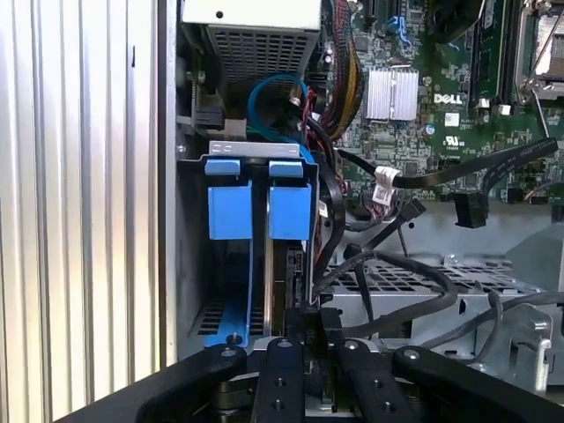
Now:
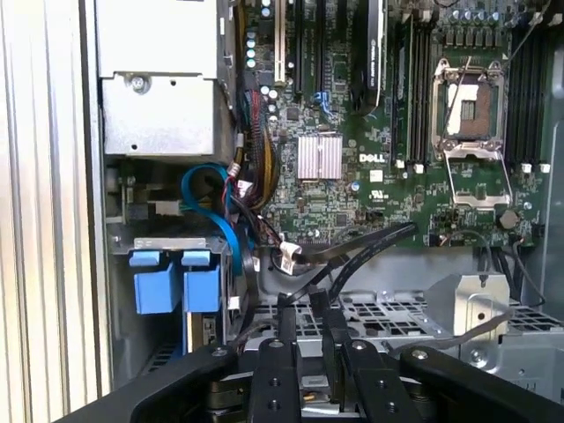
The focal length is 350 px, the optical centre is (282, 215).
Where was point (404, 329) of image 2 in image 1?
[494, 288]
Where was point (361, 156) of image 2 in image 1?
[436, 96]
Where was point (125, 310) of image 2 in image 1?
[186, 242]
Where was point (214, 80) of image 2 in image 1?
out of view
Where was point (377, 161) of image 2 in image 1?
[454, 103]
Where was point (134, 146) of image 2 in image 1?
[219, 14]
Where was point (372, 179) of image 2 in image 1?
[447, 123]
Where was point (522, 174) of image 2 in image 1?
out of view
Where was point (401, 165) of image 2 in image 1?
[485, 104]
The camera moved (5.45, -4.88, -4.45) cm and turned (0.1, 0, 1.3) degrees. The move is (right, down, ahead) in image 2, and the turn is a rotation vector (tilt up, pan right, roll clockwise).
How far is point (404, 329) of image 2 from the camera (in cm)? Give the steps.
Match in image 1: (494, 288)
Lens distortion: small
With the camera's turn undone = (494, 288) rotated by (-0.1, 0, -1.3) degrees = (496, 284)
Parallax in x = 496 - 404 = 92 px
Pixels from centre = 496 - 282 = 214 px
Depth = (focal length * move right - pixels from centre * move ahead) / parallax = (350 * 5.45 - 214 * (-4.45)) / 92 = (1907.5 - (-952.3)) / 92 = 2859.8 / 92 = 31.1 cm
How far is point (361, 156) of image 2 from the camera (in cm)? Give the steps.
Match in image 1: (436, 96)
Lens distortion: small
With the camera's turn undone = (436, 96) rotated by (-0.1, 0, -1.3) degrees = (433, 93)
Parallax in x = 433 - 361 = 72 px
Pixels from centre = 433 - 282 = 151 px
Depth = (focal length * move right - pixels from centre * move ahead) / parallax = (350 * 5.45 - 151 * (-4.45)) / 72 = (1907.5 - (-671.95)) / 72 = 2579.45 / 72 = 35.8 cm
